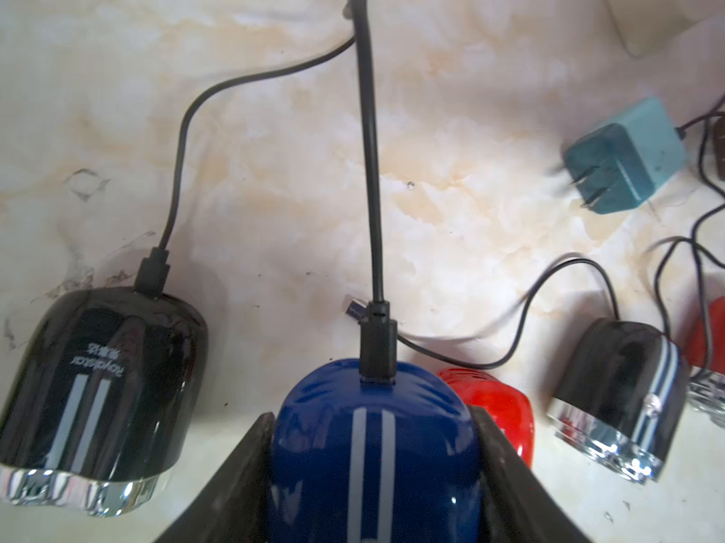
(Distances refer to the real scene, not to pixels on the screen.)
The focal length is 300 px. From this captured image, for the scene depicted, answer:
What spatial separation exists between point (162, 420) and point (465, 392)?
0.389 ft

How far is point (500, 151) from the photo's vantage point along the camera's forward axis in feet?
0.542

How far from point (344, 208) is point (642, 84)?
20.3 cm

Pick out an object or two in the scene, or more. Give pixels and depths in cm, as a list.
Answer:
- blue shaver [374,466]: 6.6 cm
- plug [379,348]: 8.0 cm

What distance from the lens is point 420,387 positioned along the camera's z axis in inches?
3.14

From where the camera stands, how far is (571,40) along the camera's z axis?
174 millimetres

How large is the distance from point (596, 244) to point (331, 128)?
0.537 feet

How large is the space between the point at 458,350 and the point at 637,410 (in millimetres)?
83

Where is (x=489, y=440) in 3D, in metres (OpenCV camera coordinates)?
(0.032, 0.040, 0.079)

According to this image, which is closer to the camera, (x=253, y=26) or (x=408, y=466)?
(x=408, y=466)

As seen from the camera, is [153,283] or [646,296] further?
[646,296]

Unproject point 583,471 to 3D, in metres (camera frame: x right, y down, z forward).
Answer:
(0.126, 0.107, 0.176)

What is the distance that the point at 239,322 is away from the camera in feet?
0.457

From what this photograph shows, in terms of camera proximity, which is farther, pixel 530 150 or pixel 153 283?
pixel 530 150

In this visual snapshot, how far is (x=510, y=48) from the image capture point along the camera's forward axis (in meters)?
0.166

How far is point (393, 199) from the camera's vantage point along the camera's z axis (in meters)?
0.153

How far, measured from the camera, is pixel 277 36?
0.465 ft

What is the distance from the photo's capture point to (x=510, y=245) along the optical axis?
16.7 centimetres
